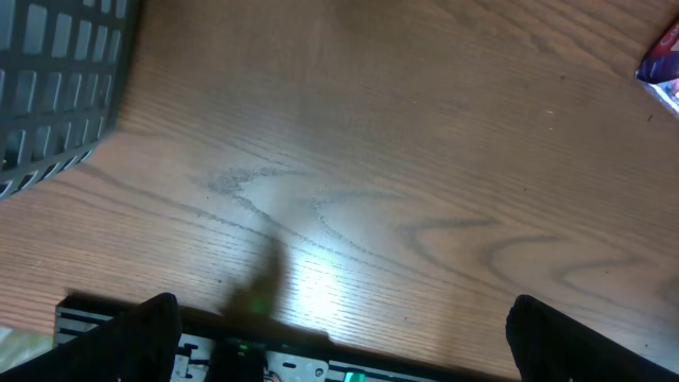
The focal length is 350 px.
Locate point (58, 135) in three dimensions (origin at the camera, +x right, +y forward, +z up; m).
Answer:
(-0.203, 0.244, 0.041)

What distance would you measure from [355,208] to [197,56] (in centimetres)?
21.7

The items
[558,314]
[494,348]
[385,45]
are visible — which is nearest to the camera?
[558,314]

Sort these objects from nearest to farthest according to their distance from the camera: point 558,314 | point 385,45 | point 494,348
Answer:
point 558,314
point 385,45
point 494,348

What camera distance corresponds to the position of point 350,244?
38.5 cm

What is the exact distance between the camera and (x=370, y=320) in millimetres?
414

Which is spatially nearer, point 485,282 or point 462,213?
point 462,213

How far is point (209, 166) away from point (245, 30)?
13.7 cm

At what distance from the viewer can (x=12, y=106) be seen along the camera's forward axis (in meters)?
0.190

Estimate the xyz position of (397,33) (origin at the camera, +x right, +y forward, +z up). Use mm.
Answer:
(54, 331, 153)

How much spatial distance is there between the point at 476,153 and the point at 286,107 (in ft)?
0.673

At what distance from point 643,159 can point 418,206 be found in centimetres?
26.1

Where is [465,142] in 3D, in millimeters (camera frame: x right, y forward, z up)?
(131, 364, 52)

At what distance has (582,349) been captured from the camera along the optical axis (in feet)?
0.222

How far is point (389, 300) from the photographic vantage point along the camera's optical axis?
0.408m

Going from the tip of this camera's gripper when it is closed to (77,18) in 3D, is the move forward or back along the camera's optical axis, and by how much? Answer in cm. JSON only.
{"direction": "forward", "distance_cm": 12.6}

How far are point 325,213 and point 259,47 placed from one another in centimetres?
17.9

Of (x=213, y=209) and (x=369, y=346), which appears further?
(x=369, y=346)

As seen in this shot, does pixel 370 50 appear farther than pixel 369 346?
No

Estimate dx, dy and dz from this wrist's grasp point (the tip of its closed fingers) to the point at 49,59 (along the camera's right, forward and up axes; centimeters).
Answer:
(-17.7, 11.2, 11.4)

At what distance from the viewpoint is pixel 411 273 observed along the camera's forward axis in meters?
0.401

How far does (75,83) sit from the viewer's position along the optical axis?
243 millimetres

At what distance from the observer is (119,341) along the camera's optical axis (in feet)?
0.231

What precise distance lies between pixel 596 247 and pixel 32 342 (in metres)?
0.669

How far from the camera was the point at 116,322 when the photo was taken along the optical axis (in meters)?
0.073

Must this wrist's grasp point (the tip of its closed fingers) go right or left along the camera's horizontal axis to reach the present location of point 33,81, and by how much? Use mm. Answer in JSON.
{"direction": "left", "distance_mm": 179}

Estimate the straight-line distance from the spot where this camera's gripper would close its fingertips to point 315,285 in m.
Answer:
0.311
